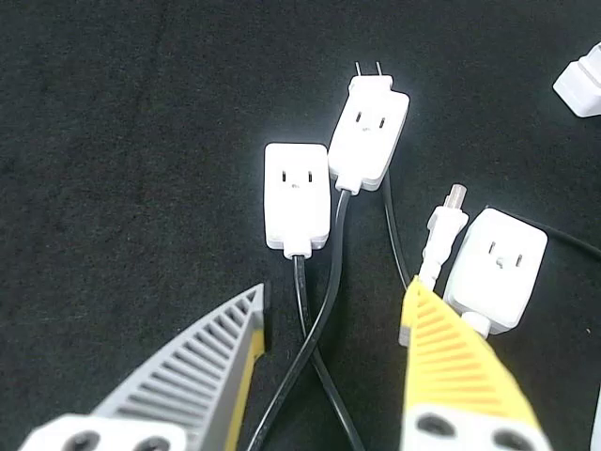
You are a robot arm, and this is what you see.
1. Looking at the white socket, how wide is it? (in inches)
approximately 1 in
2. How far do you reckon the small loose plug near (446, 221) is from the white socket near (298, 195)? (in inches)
approximately 3 in
